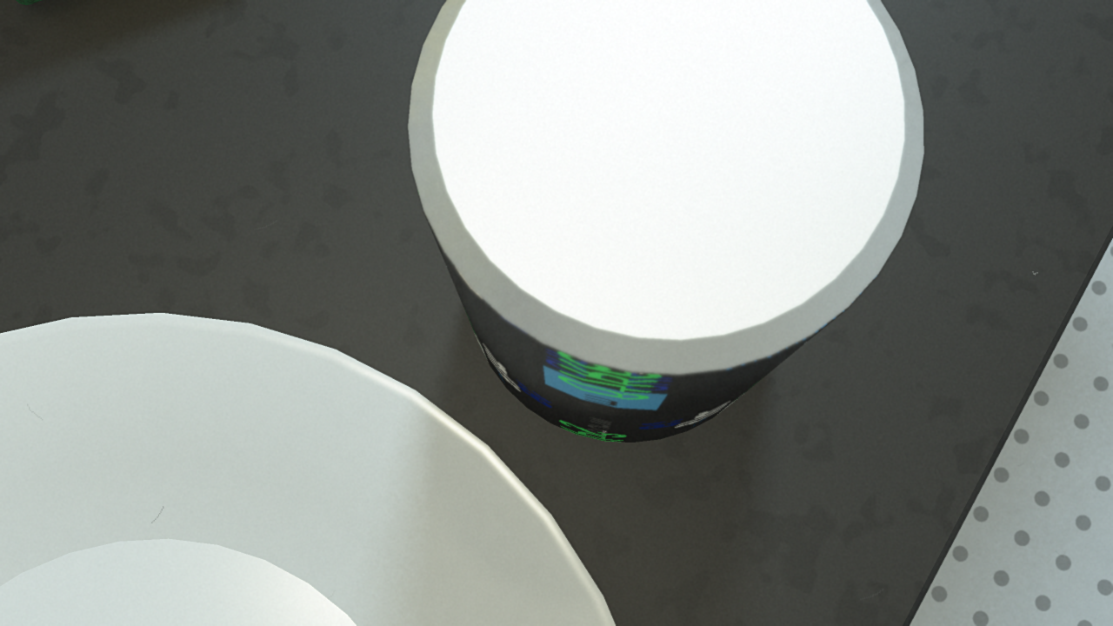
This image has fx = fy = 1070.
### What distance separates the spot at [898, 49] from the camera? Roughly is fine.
Around 154 mm.

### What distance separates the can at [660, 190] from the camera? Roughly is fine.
Around 148 mm.

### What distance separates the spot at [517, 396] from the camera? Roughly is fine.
Around 240 mm.

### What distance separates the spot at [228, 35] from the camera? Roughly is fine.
Around 272 mm.

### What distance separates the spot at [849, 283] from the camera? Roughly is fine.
Around 147 mm.

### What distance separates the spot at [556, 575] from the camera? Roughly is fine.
Around 223 mm.

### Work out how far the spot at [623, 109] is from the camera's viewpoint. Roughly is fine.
Around 150 mm.

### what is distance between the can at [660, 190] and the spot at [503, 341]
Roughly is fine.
Around 40 mm.

